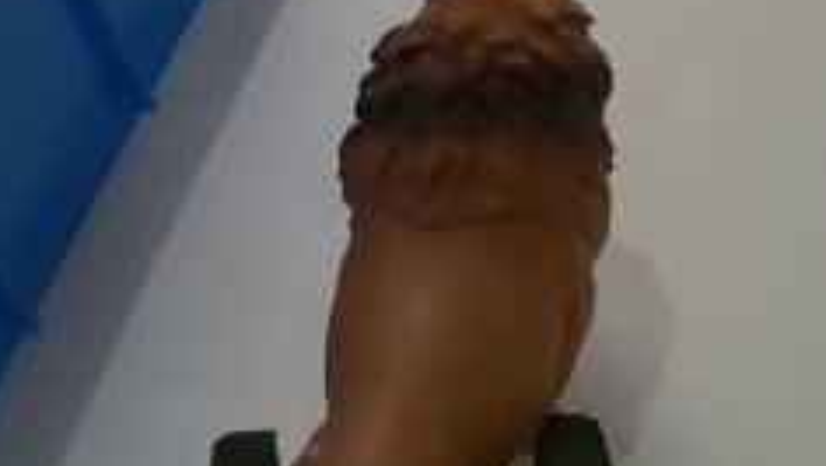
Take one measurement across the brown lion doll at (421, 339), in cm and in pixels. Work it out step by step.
True span: about 3.0 cm
Edge pixels: (330, 323), (575, 366)
Span in the image = sqrt((575 - 330)^2 + (366 - 323)^2) = 249 px
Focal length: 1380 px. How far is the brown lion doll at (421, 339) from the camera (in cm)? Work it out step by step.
Depth = focal length * true span / span in the image = 1380 * 3.0 / 249 = 16.6 cm
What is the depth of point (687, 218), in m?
0.221
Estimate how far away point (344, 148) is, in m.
0.172
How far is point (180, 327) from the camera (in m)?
0.223
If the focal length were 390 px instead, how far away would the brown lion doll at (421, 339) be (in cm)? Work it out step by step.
Depth = focal length * true span / span in the image = 390 * 3.0 / 249 = 4.7 cm
